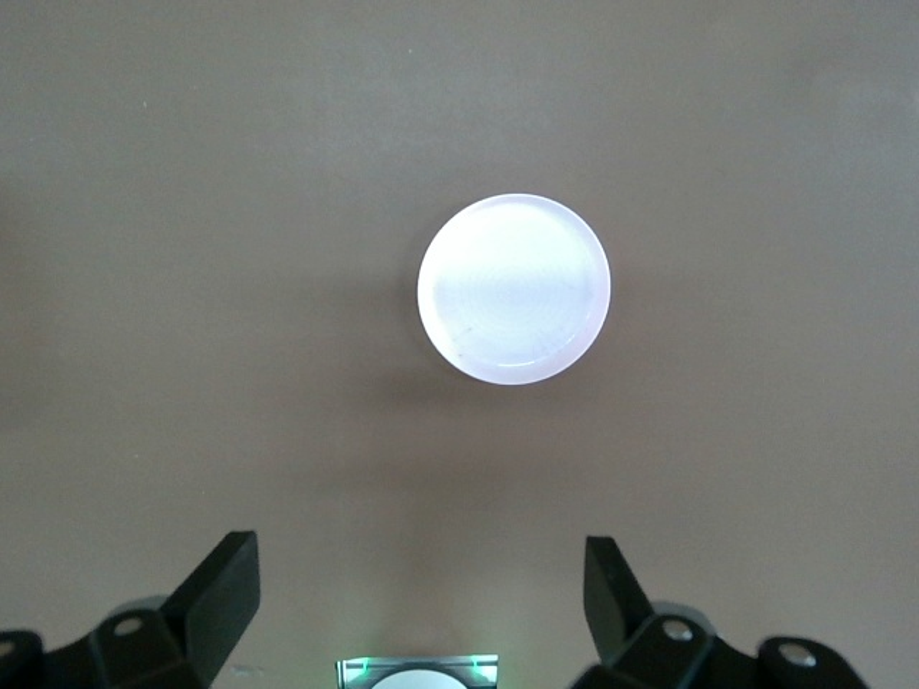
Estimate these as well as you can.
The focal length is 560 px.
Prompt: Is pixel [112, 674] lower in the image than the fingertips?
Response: yes

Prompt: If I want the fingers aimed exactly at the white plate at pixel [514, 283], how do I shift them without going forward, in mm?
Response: 65 mm right, 77 mm up

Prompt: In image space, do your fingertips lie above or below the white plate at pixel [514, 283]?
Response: below

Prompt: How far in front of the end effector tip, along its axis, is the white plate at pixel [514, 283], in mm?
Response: 392 mm

